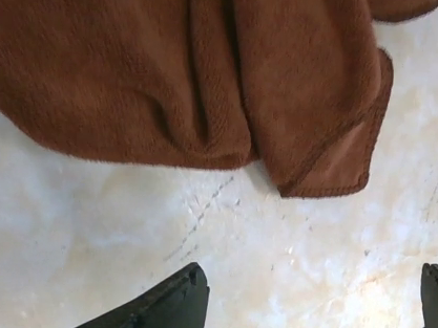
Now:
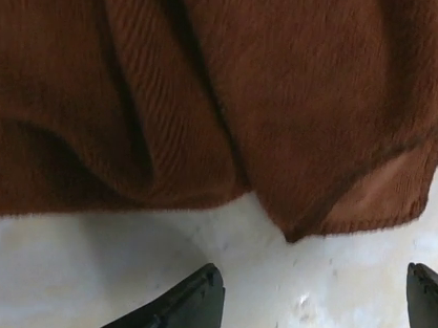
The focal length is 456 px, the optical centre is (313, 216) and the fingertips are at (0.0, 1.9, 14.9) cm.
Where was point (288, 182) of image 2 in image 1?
[283, 150]
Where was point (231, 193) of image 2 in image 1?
[248, 156]
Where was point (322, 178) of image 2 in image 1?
[304, 147]
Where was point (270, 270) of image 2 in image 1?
[267, 221]
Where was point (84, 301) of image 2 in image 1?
[149, 236]
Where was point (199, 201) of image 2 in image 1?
[228, 161]
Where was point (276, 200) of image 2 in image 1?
[275, 163]
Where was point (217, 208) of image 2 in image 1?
[236, 171]
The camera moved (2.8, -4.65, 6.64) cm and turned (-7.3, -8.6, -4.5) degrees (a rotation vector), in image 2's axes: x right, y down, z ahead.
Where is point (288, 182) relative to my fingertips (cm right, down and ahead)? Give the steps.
In image 1: (283, 150)
Lens distortion: small
With the camera's turn undone = (283, 150) rotated by (7.3, 8.6, 4.5) degrees = (359, 89)
Parallax in y = 89 - 182 = -93 px
Pixels from centre = 89 - 216 = -127 px
Depth = (focal length × move down - pixels from centre × move ahead) / parallax = (456 × (-4.65) - (-127) × 6.64) / (-93) = (-2120.4 - (-843.28)) / (-93) = -1277.12 / (-93) = 13.7 cm
Right of the camera = (x - centre x) × depth / focal length = (288 - 313) × 13.7 / 456 = -0.8 cm
Down from the camera = (y - centre y) × depth / focal length = (182 - 216) × 13.7 / 456 = -1.0 cm
From the fingertips = (right, down, depth) - fingertips = (-0.8, -1.0, 13.7) - (0.0, 1.9, 14.9) = (-0.8, -2.9, -1.2) cm
Between the fingers? no
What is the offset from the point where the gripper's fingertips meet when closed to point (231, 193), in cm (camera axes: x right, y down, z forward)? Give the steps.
In image 1: (248, 156)
Lens distortion: small
With the camera's turn undone = (248, 156) rotated by (7.3, 8.6, 4.5) degrees = (323, 94)
Parallax in y = 94 - 193 = -99 px
Pixels from centre = 94 - 216 = -122 px
Depth = (focal length × move down - pixels from centre × move ahead) / parallax = (456 × (-4.65) - (-122) × 6.64) / (-99) = (-2120.4 - (-810.08)) / (-99) = -1310.32 / (-99) = 13.2 cm
Right of the camera = (x - centre x) × depth / focal length = (231 - 313) × 13.2 / 456 = -2.4 cm
Down from the camera = (y - centre y) × depth / focal length = (193 - 216) × 13.2 / 456 = -0.7 cm
From the fingertips = (right, down, depth) - fingertips = (-2.4, -0.7, 13.2) - (0.0, 1.9, 14.9) = (-2.4, -2.6, -1.7) cm
Between the fingers? no
